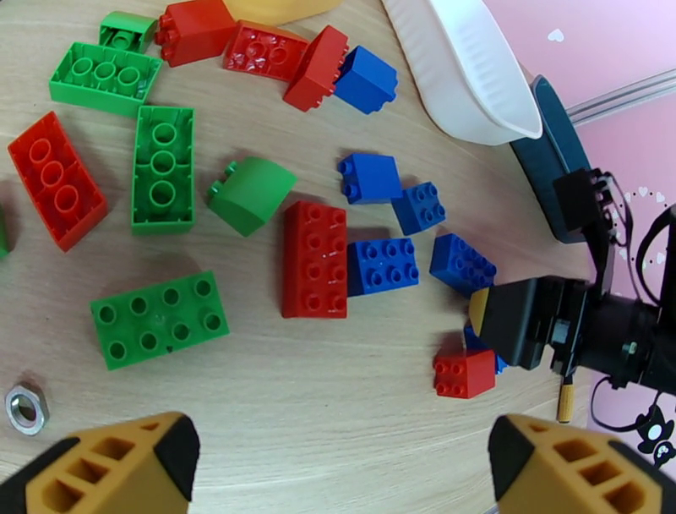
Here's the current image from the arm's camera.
<question>If the red lego at (315,227) were shoved straight toward the green brick at (158,319), which way would it slide in the camera's view, left or right?</question>
<answer>left</answer>
<question>If the red lego at (315,227) were exchanged with the green brick at (158,319), would the red lego at (315,227) have to travel leftward in the camera's view?</question>
<answer>yes</answer>
